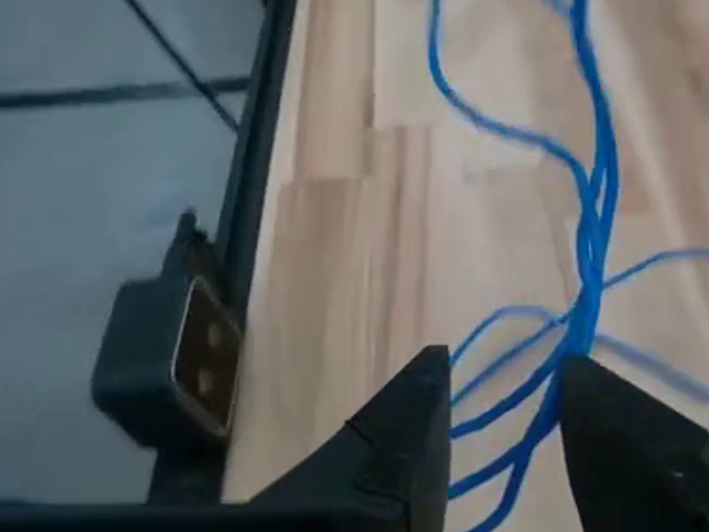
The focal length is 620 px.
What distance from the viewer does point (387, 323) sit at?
25.3 cm

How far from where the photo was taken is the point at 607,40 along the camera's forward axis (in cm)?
34.9

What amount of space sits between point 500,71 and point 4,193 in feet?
4.781

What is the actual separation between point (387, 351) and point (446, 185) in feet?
0.309

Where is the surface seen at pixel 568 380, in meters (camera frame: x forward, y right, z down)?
(0.092, 0.033, 0.018)

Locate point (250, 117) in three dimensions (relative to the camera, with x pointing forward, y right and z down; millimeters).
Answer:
(352, -55, -82)

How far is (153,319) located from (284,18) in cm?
27.3

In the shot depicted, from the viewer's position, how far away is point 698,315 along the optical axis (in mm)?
230

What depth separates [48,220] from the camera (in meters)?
1.440

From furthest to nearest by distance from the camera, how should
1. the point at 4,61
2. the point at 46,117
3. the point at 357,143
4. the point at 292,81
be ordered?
the point at 4,61, the point at 46,117, the point at 292,81, the point at 357,143

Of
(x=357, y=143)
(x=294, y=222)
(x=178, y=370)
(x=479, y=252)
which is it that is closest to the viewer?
(x=178, y=370)

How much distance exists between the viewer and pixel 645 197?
0.272 m

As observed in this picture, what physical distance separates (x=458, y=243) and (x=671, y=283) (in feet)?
0.305

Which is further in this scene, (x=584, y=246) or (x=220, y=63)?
(x=220, y=63)

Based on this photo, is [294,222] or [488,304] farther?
[294,222]

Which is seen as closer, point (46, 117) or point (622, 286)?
point (622, 286)

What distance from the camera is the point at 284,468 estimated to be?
223mm

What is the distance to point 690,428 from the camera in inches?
2.76

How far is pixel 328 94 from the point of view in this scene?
0.355 metres

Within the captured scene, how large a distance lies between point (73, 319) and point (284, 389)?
3.719 feet

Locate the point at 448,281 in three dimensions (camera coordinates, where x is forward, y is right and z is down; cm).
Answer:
(26.1, 4.1, 0.6)

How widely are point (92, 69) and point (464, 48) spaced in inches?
65.57

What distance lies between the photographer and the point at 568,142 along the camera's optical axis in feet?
0.990
